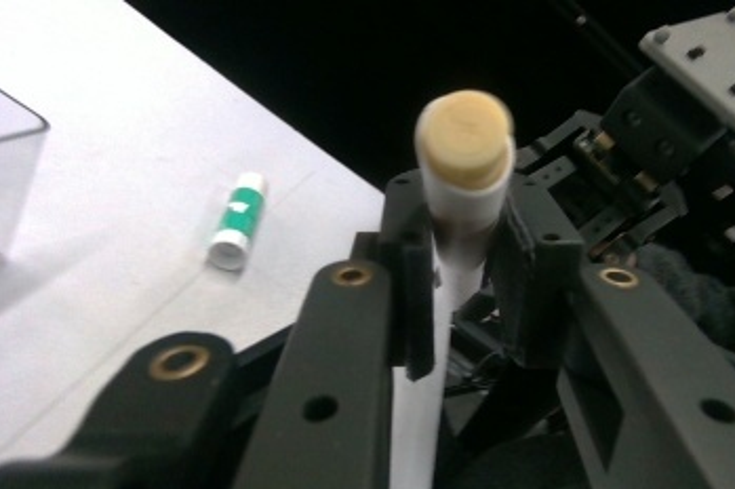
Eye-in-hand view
### How much is the width of the green-and-white glue stick at (232, 239)? Tell me briefly.
Looks like 0.022m.

